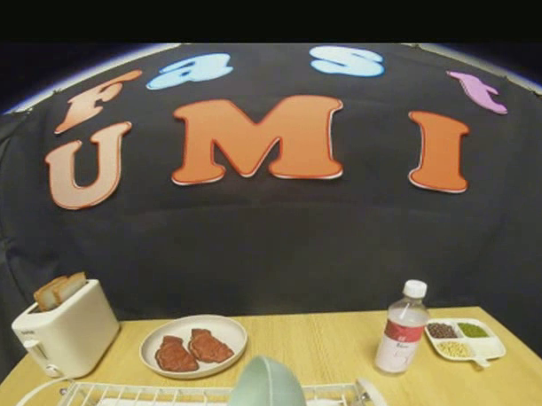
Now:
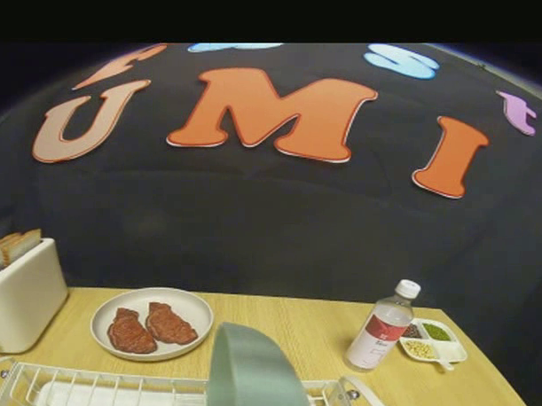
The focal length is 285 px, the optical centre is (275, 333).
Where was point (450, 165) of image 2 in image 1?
[441, 160]
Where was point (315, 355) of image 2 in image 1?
[345, 364]
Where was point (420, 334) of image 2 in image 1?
[455, 334]
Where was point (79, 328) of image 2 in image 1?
[131, 354]
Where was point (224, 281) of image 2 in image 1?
[259, 305]
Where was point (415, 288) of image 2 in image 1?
[421, 287]
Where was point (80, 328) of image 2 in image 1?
[131, 354]
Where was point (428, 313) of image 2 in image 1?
[465, 312]
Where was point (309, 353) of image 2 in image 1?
[338, 362]
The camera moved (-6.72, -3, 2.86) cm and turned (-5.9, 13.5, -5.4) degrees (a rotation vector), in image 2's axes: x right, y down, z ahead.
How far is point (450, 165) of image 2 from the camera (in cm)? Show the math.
In image 1: (441, 160)
Lens distortion: too large to triangulate
Estimated depth ≈ 40.6 cm
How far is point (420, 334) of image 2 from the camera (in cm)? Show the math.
In image 1: (455, 334)
Lens distortion: too large to triangulate
Estimated depth ≈ 55.8 cm
